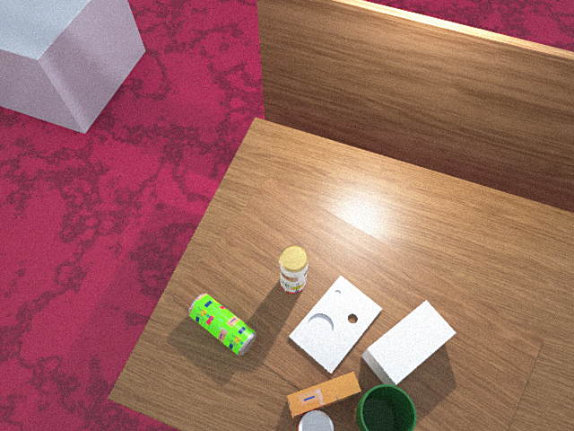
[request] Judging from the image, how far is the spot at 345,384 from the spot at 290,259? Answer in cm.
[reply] approx. 23.7 cm
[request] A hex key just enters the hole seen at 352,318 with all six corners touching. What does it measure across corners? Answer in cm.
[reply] approx. 2.1 cm
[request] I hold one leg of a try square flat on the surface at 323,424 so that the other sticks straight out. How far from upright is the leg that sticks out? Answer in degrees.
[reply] approx. 1 deg
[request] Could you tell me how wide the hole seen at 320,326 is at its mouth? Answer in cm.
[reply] approx. 5.3 cm
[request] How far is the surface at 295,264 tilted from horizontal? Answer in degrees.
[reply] approx. 2 deg
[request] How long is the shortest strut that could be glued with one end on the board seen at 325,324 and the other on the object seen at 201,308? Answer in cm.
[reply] approx. 6.3 cm
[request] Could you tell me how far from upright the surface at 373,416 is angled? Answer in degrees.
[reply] approx. 90 deg
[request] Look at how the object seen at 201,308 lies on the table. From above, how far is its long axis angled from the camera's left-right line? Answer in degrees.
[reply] approx. 37 deg
